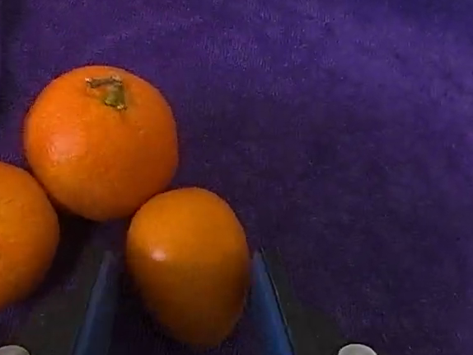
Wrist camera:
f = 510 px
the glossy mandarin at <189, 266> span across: 28 millimeters.
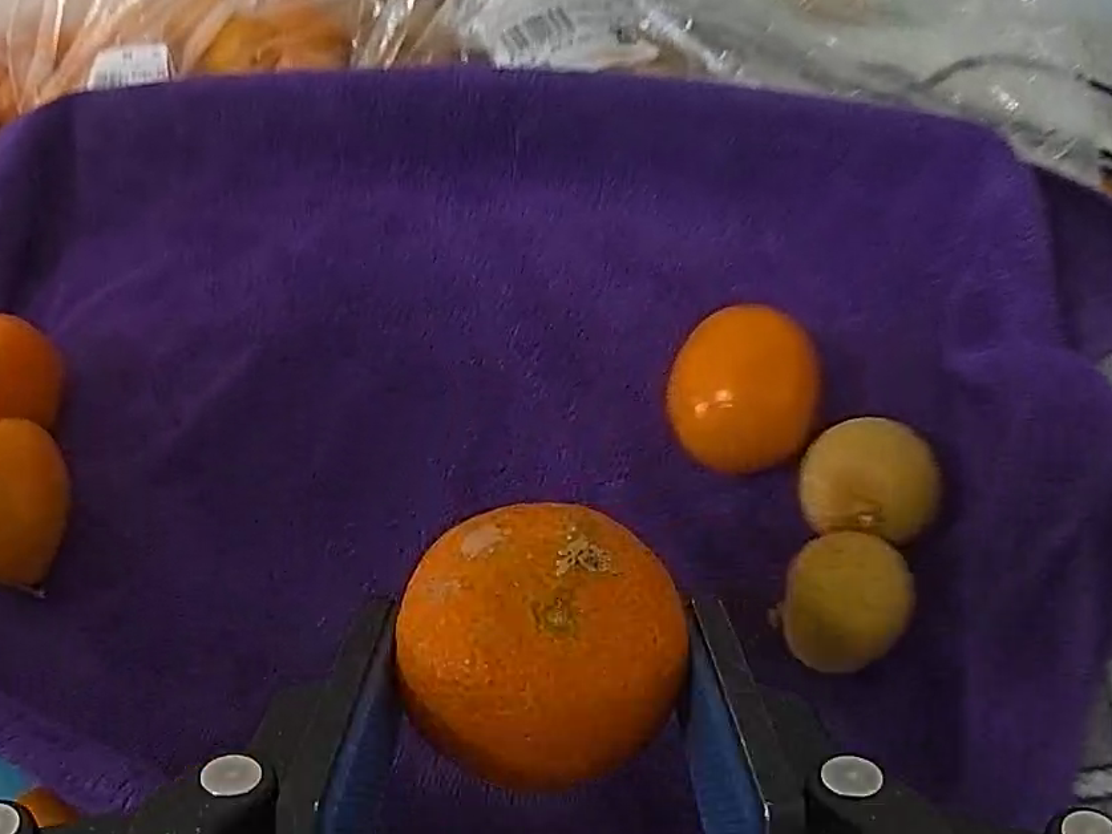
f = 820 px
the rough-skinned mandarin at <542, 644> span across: 39 millimeters.
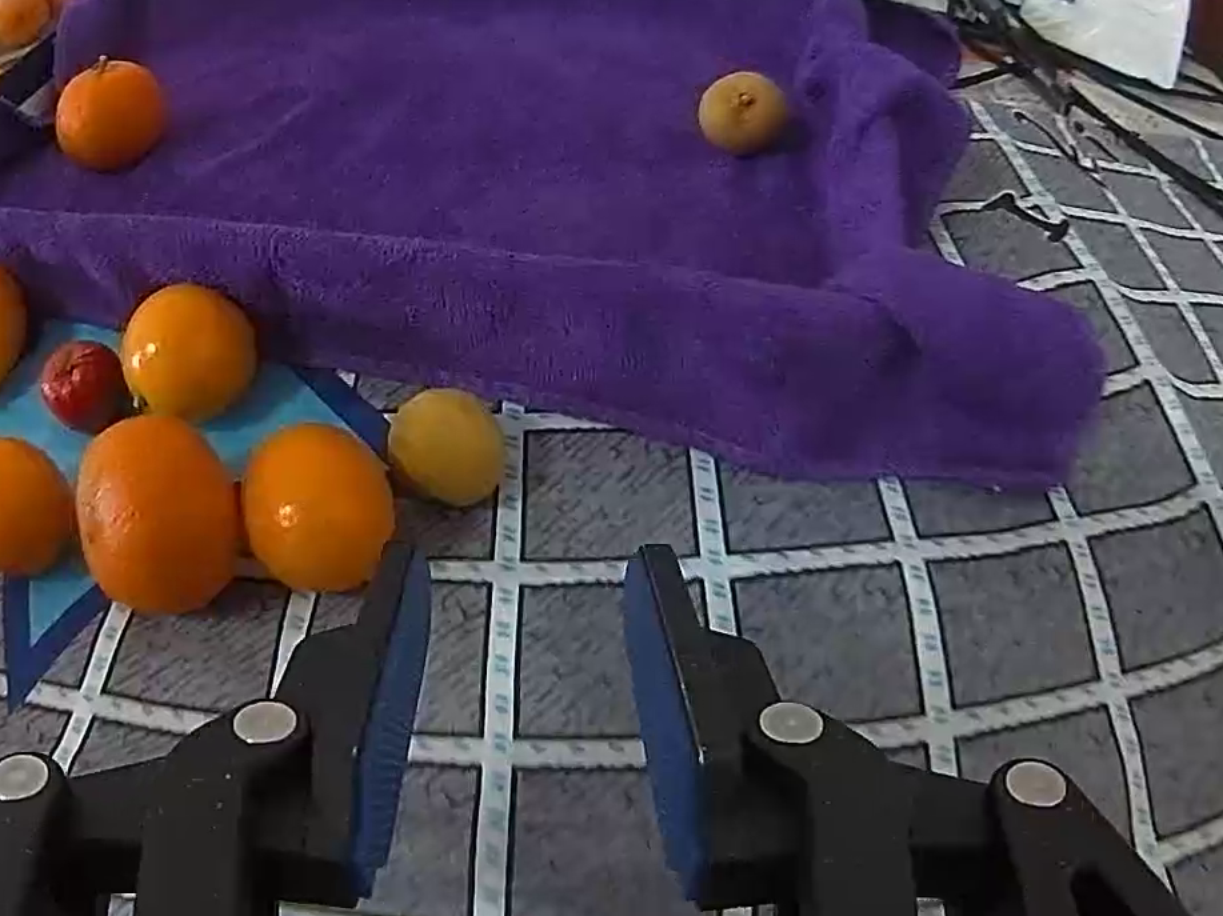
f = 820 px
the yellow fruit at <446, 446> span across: 25 millimeters.
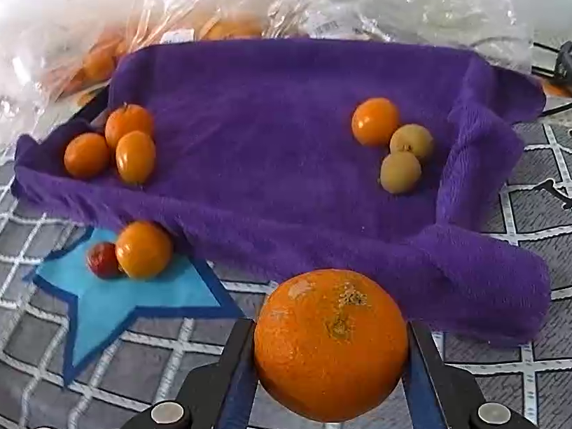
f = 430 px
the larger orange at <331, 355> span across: 40 millimeters.
